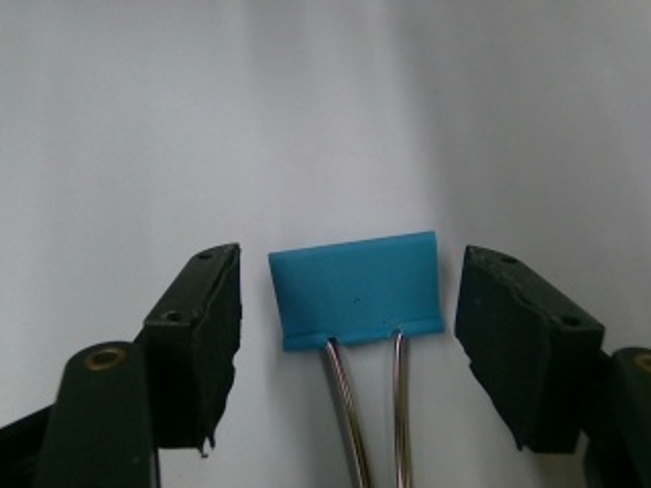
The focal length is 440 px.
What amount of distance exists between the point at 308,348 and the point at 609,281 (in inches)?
3.28

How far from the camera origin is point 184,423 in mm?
70

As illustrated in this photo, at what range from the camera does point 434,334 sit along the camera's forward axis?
12.0 centimetres

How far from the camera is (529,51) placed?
0.479ft

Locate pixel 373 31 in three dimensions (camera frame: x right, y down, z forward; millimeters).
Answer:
(16, -73, 152)

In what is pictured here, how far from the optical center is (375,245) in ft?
0.380

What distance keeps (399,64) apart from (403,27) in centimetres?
1.5

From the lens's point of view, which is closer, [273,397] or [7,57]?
[273,397]

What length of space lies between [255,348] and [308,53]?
0.099m

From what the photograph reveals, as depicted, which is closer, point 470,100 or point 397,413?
point 397,413

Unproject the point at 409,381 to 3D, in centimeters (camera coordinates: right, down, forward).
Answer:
(2.2, 3.6, 11.6)

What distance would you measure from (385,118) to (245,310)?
74 millimetres

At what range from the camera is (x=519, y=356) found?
7.6cm

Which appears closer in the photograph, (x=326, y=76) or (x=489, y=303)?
(x=489, y=303)

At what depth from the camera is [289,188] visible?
0.135 meters

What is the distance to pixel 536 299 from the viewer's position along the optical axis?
0.075m

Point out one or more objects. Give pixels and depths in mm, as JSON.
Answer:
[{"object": "blue clip", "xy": [354, 285], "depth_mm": 116}, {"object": "table", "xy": [184, 123], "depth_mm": 144}]

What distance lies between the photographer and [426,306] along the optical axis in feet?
0.387
